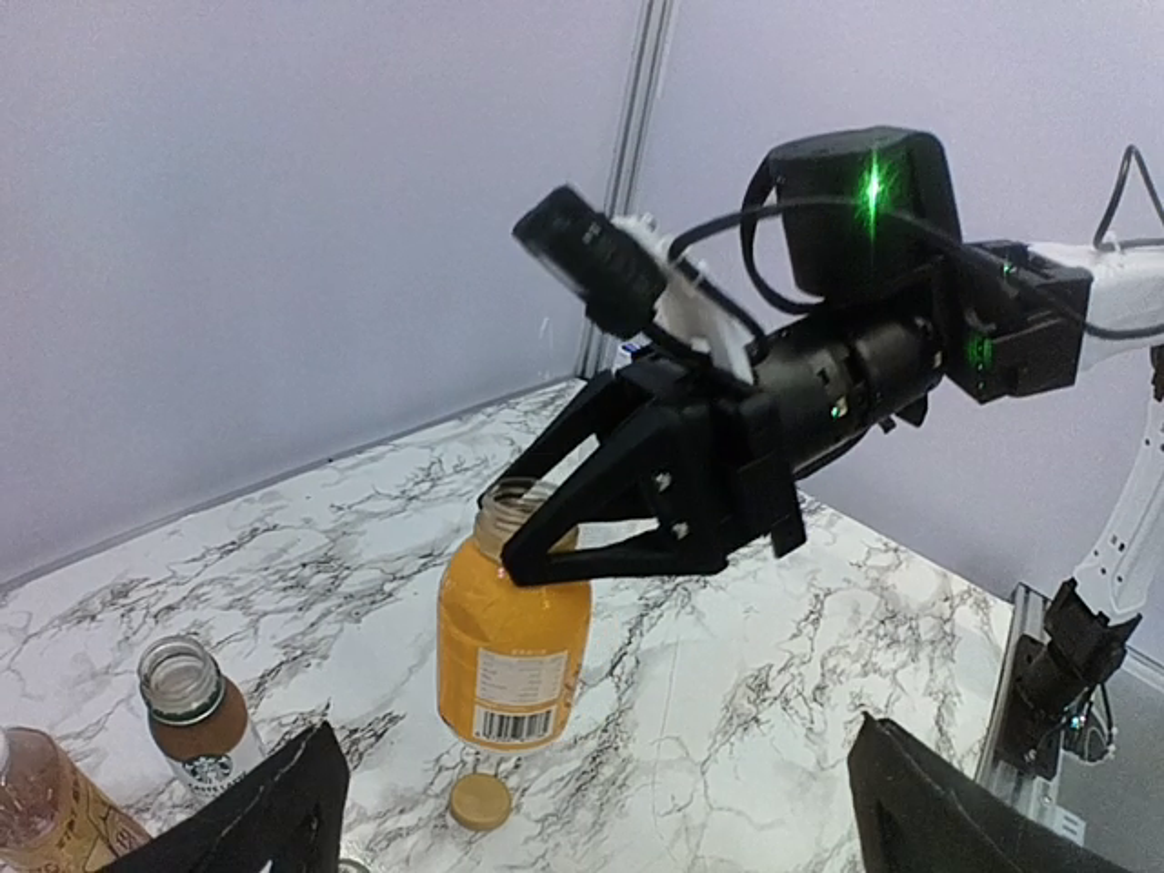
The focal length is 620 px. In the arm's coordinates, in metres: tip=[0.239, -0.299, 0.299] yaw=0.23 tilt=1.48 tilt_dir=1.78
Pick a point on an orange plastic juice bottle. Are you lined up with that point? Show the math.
Orange plastic juice bottle: at (513, 646)
Where the gripper would land if lowered straight down: below the image
Offset right in the image ≈ -0.016 m
Offset up in the image ≈ 0.103 m
Image right, in the arm's axes = (cos(yaw), sin(yaw)) = (cos(0.23), sin(0.23)) = (0.974, 0.228)
Image up, in the arm's axes = (-sin(yaw), cos(yaw)) = (-0.228, 0.974)
Move = offset right × image right + offset up × image up = -0.016 × (0.974, 0.228) + 0.103 × (-0.228, 0.974) = (-0.039, 0.097) m
New position = tip + move = (0.239, -0.299) + (-0.039, 0.097) = (0.200, -0.202) m
Length of the move = √((-0.039)² + 0.097²) = 0.105 m
Lined up (within 0.02 m)? 0.105 ≥ 0.02, so no
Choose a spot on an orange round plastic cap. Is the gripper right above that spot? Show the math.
Orange round plastic cap: at (481, 801)
Where the gripper would land if lowered straight down: below the image
Offset right in the image ≈ -0.025 m
Offset up in the image ≈ 0.132 m
Image right, in the arm's axes = (cos(yaw), sin(yaw)) = (cos(0.23), sin(0.23)) = (0.974, 0.228)
Image up, in the arm's axes = (-sin(yaw), cos(yaw)) = (-0.228, 0.974)
Move = offset right × image right + offset up × image up = -0.025 × (0.974, 0.228) + 0.132 × (-0.228, 0.974) = (-0.054, 0.123) m
New position = tip + move = (0.239, -0.299) + (-0.054, 0.123) = (0.185, -0.176) m
Length of the move = √((-0.054)² + 0.123²) = 0.134 m
Lined up (within 0.02 m)? 0.134 ≥ 0.02, so no
